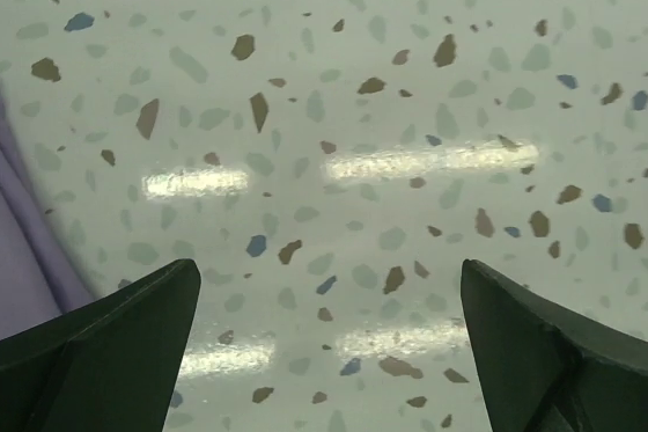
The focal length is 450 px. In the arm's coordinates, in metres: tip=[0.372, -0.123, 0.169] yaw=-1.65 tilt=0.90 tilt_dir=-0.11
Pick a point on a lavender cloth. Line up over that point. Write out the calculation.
Lavender cloth: pixel (27, 283)
Spot straight below the gripper: (325, 244)
Gap right in the picture ~ -0.182 m
Gap up in the picture ~ -0.022 m
Picture right, in the arm's axes = (cos(yaw), sin(yaw)) = (cos(-1.65), sin(-1.65)) = (-0.079, -0.997)
Picture up, in the arm's axes = (-sin(yaw), cos(yaw)) = (0.997, -0.079)
Move = gap right * picture right + gap up * picture up = -0.182 * (-0.079, -0.997) + (-0.022) * (0.997, -0.079) = (-0.008, 0.183) m
Target = tip + move = (0.372, -0.123) + (-0.008, 0.183) = (0.364, 0.060) m
Length of the move = sqrt((-0.008)**2 + 0.183**2) = 0.183 m
Lined up already (within 0.02 m)? 0.183 >= 0.02, so no
